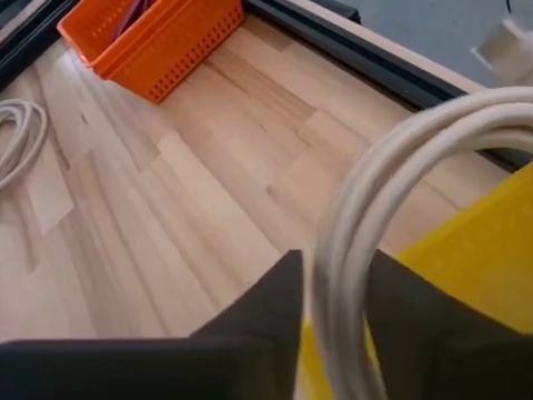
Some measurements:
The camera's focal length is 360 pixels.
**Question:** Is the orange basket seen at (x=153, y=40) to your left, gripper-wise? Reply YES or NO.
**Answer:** YES

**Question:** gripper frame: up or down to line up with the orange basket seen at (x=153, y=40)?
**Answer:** up

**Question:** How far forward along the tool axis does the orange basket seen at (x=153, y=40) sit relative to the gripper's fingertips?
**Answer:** ~0.240 meters

